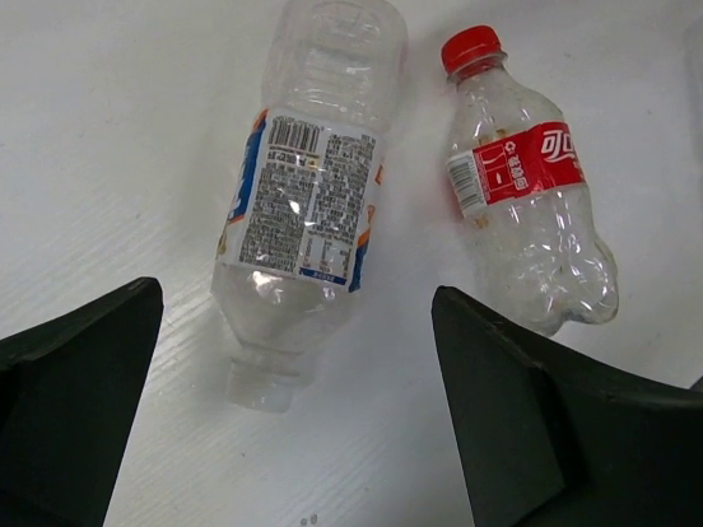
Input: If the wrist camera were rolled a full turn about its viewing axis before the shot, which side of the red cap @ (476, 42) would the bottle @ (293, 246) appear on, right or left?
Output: left
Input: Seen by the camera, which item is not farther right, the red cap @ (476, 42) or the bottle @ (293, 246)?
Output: the bottle
